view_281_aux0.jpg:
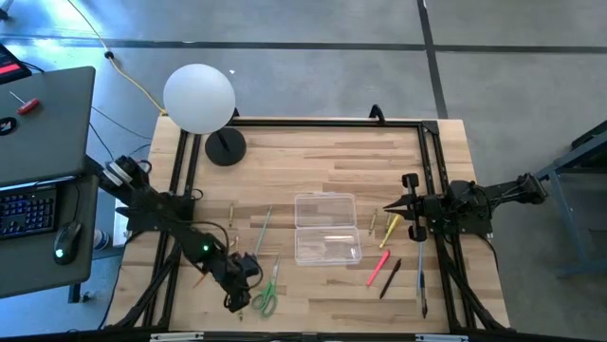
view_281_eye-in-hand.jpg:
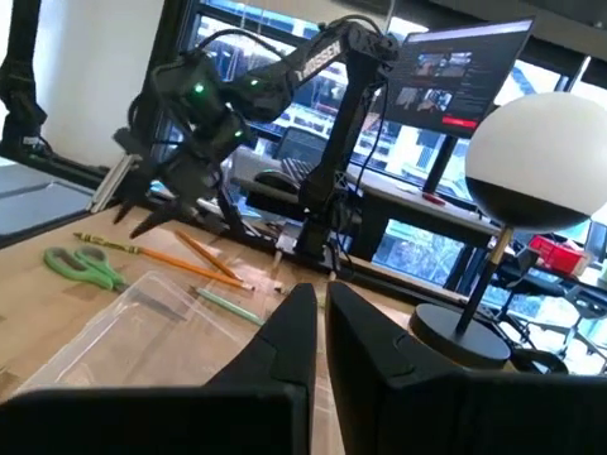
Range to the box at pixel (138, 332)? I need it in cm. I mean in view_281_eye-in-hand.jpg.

40.1 cm

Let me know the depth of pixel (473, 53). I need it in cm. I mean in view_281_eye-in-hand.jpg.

126.1 cm

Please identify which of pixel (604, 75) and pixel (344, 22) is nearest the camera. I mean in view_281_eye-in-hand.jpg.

Pixel (344, 22)

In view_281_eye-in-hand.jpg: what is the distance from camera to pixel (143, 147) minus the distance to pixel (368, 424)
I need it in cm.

42.6 cm

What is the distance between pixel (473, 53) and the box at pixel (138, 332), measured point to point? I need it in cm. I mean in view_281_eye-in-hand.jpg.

126.1 cm

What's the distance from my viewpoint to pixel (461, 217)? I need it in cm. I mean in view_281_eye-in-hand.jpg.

117.2 cm

